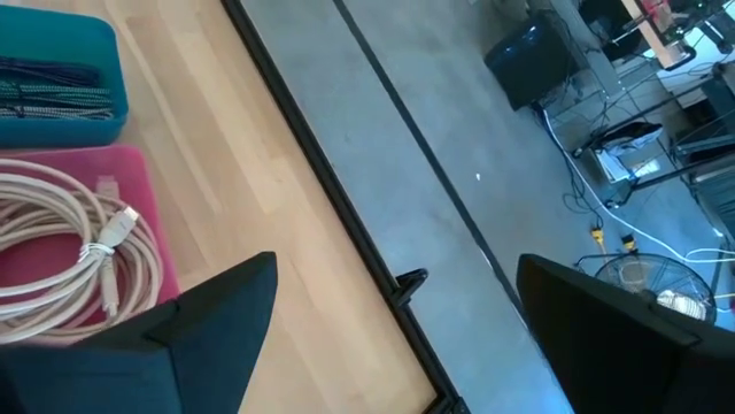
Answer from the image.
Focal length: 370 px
> need the TCP aimed at the black frame rail, camera frame up or down?
Down
> Is the pink bin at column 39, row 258 positioned less than 19 centimeters from the arm's fingertips? Return a boolean.
False
